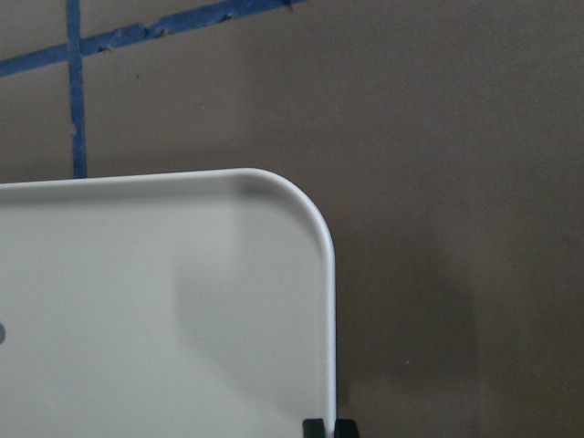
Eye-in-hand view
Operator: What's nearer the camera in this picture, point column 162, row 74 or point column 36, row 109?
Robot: Point column 162, row 74
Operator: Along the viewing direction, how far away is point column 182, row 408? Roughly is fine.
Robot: About 196 mm
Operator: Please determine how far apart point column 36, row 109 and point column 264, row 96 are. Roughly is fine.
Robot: About 150 mm
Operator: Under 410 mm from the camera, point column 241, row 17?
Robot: Yes
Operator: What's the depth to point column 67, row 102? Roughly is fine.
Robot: About 242 mm
